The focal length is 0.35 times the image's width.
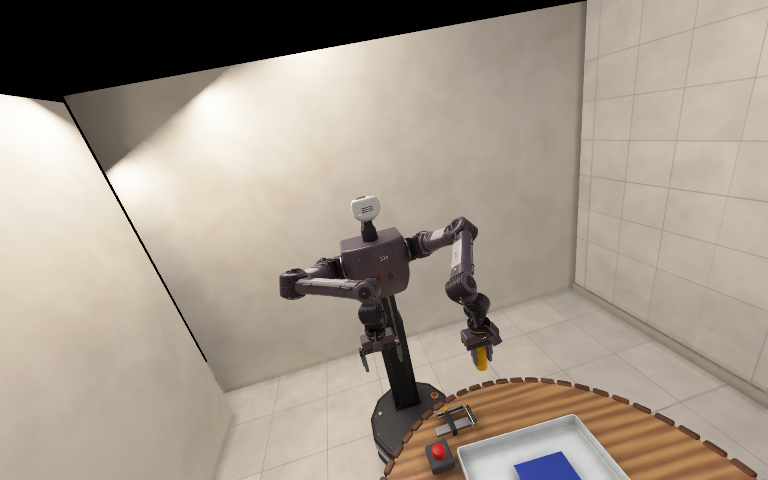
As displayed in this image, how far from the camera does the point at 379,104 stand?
212.7cm

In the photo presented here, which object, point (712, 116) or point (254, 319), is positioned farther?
point (254, 319)

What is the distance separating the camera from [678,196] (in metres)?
1.880

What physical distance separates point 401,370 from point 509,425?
71.6 centimetres

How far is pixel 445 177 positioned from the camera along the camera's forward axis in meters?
2.404

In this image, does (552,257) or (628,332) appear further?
(552,257)

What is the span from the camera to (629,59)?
195.6 centimetres

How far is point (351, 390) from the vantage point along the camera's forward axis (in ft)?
7.912

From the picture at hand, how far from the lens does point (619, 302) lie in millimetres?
2527

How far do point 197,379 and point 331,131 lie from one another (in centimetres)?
201.3

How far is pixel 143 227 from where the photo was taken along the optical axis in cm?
209.2

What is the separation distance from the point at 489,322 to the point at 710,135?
1.899 metres

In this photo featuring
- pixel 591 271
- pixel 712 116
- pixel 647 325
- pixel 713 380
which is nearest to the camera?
pixel 712 116

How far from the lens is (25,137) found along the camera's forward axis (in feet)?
4.302

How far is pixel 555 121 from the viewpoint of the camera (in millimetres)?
2429

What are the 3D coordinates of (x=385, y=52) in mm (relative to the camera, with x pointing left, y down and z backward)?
(-10, -1306, -2027)

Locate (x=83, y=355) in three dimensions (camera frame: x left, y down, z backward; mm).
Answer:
(1358, 522, -1315)

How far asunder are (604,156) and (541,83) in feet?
2.514

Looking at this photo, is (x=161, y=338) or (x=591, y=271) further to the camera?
(x=591, y=271)

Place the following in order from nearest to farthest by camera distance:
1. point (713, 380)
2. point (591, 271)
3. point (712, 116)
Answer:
point (712, 116)
point (713, 380)
point (591, 271)

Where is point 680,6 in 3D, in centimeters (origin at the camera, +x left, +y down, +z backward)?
(-166.2, -130.9, -163.1)

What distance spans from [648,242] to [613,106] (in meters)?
1.035

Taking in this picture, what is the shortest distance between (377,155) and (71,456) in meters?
2.215
